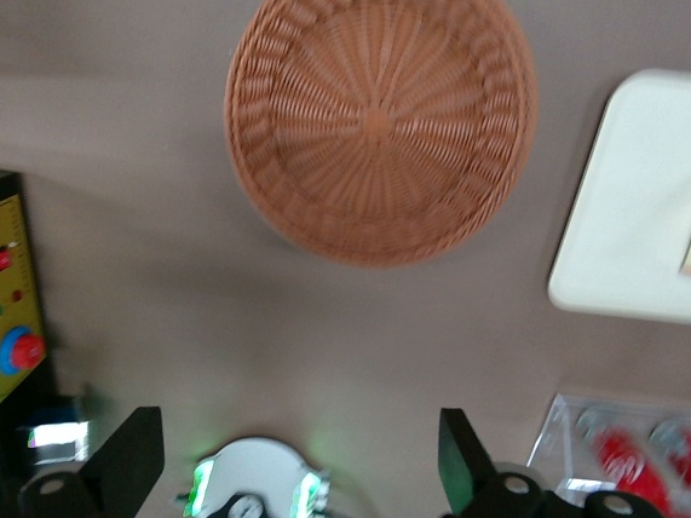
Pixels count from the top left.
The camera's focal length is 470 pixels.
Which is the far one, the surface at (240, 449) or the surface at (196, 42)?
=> The surface at (240, 449)
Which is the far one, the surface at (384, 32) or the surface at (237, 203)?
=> The surface at (237, 203)
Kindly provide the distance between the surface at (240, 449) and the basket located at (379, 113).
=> 49.8 centimeters
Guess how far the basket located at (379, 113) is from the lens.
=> 48.3 centimeters
